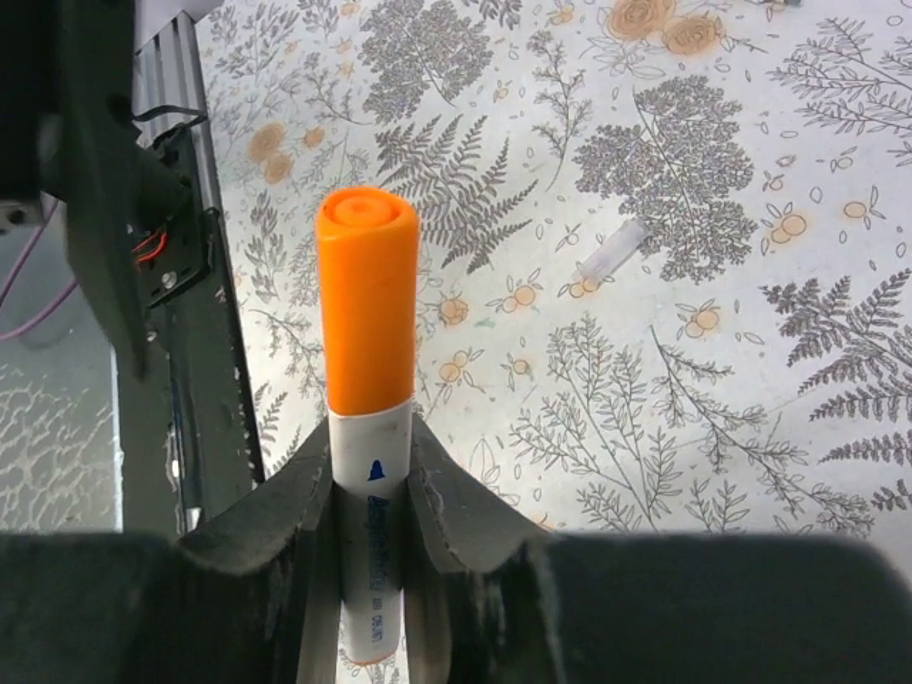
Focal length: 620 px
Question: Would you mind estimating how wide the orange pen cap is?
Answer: 1.4 cm.

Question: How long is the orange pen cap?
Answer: 3.5 cm.

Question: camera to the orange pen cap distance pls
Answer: 8.4 cm.

